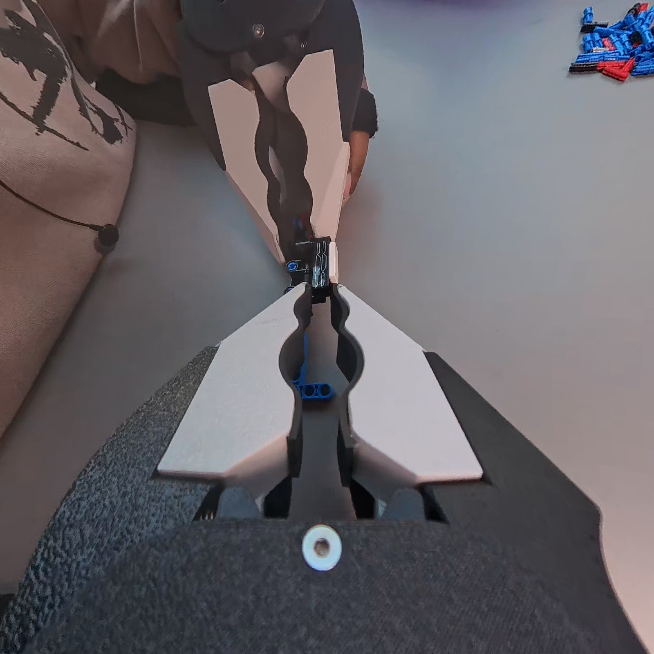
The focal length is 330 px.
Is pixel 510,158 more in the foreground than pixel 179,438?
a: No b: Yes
a: No
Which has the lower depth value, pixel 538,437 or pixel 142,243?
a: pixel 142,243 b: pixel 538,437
b: pixel 538,437
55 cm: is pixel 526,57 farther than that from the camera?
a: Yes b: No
b: No
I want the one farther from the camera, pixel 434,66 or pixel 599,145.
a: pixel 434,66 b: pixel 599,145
a: pixel 434,66
